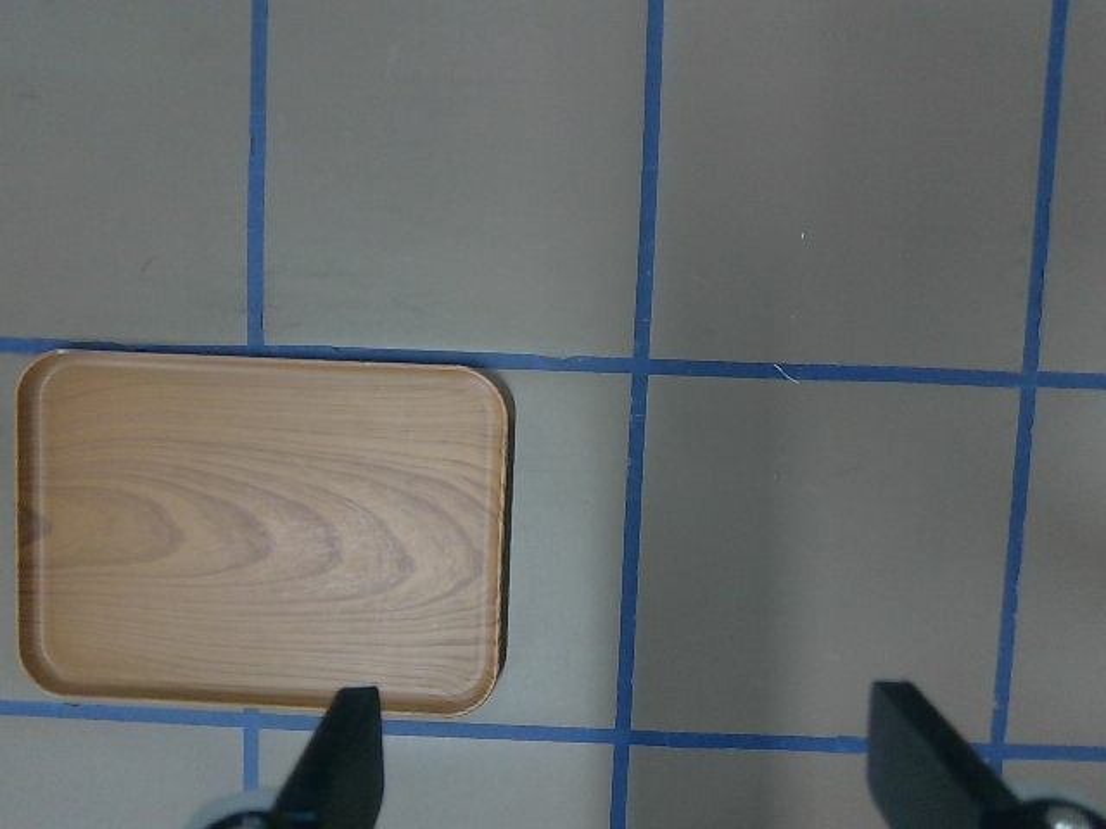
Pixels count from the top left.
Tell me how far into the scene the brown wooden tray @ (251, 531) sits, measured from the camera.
51 cm

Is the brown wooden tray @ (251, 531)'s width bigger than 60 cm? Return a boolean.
False

